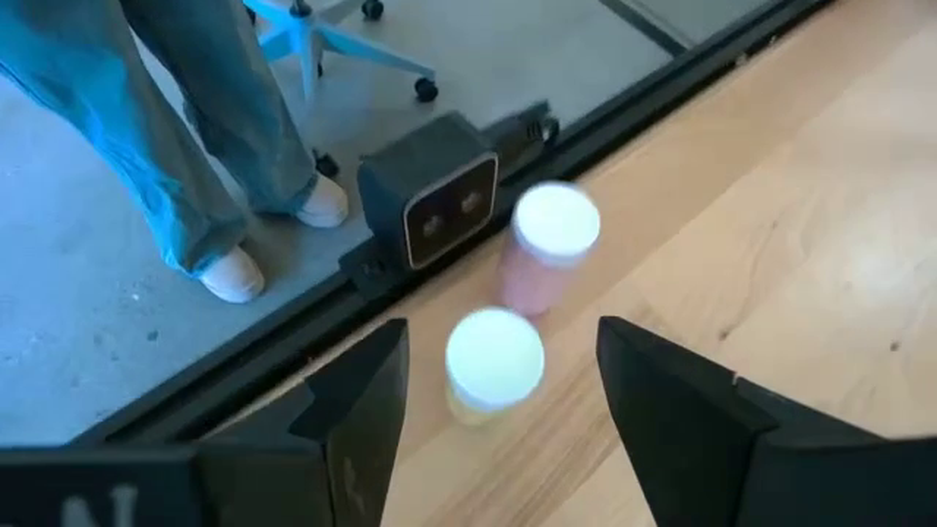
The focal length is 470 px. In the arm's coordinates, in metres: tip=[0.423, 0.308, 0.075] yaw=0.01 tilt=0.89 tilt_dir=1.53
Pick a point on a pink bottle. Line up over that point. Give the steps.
Pink bottle: at (554, 221)
Going straight down, the gripper lands at: (502, 361)
Gap right in the picture ≈ 0.017 m
Gap up in the picture ≈ 0.045 m
Picture right, in the arm's axes = (cos(yaw), sin(yaw)) = (cos(0.01), sin(0.01)) = (1.000, 0.010)
Picture up, in the arm's axes = (-sin(yaw), cos(yaw)) = (-0.010, 1.000)
Move = gap right · picture right + gap up · picture up = 0.017 · (1.000, 0.010) + 0.045 · (-0.010, 1.000) = (0.017, 0.045) m
Goal = tip + move = (0.423, 0.308) + (0.017, 0.045) = (0.440, 0.353) m
Length of the move = √(0.017² + 0.045²) = 0.048 m
Already lined up (within 0.02 m)? 0.048 ≥ 0.02, so no
